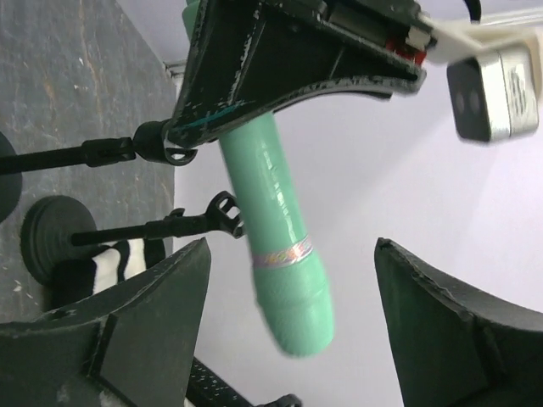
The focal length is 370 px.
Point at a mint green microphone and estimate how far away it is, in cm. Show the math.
Pixel: (288, 271)
Opposite edges: (249, 246), (305, 229)
Apparent span = sqrt((305 - 249)**2 + (246 - 229)**2) = 59 px
Actual span ~ 3.3 cm
Distance from the camera = focal length * actual span / apparent span = 370 * 3.3 / 59 = 20.7 cm
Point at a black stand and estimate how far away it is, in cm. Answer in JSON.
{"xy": [61, 237], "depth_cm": 42.2}
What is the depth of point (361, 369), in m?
0.691
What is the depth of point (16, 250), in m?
0.382
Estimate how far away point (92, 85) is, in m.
0.547
